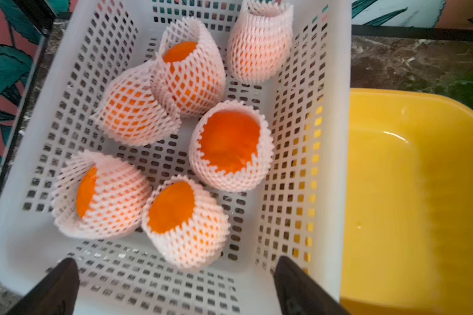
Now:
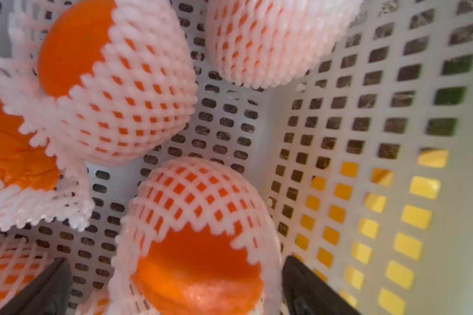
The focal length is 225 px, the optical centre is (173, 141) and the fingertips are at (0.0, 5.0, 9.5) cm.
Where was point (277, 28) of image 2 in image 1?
[255, 45]
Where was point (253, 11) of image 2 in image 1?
[245, 41]
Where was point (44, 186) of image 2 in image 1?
[164, 106]
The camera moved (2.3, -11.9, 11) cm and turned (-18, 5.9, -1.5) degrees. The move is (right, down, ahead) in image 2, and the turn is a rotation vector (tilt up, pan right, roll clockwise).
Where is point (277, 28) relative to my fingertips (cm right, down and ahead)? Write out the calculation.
Match in image 1: (255, 45)
Lens distortion: small, but non-square pixels can throw off triangulation
Depth ≈ 9.3 cm
Right of the camera ≈ 4.3 cm
Down from the camera ≈ -4.4 cm
Offset = (right, down, depth) − fingertips = (4.3, -4.4, 9.3) − (0.0, 5.0, 9.5) = (4.3, -9.4, -0.2) cm
Would closing now pinch that exact spot? no
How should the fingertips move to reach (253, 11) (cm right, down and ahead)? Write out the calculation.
Match in image 1: (245, 41)
Lens distortion: small, but non-square pixels can throw off triangulation
Depth ≈ 9.3 cm
Right of the camera ≈ 3.3 cm
Down from the camera ≈ -5.0 cm
Offset = (right, down, depth) − fingertips = (3.3, -5.0, 9.3) − (0.0, 5.0, 9.5) = (3.3, -10.0, -0.2) cm
Would closing now pinch that exact spot? no
